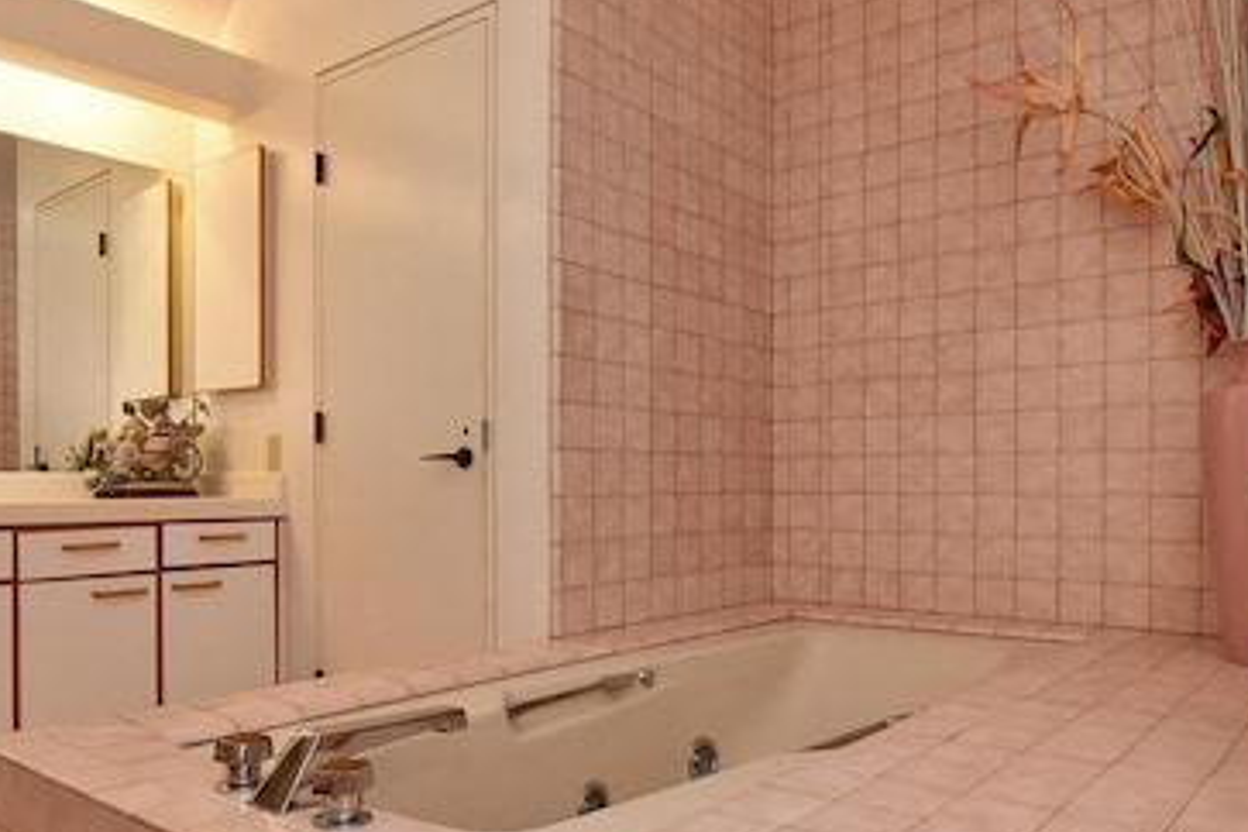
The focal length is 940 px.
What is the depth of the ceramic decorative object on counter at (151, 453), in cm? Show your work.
Edge pixels: (85, 456), (204, 457)
Real size ≈ 35.5 cm
Apparent size = √((204 - 85)² + (457 - 456)²) = 119 px
Distance from the camera = focal length · real size / apparent size = 940 · 35.5 / 119 = 280.4 cm
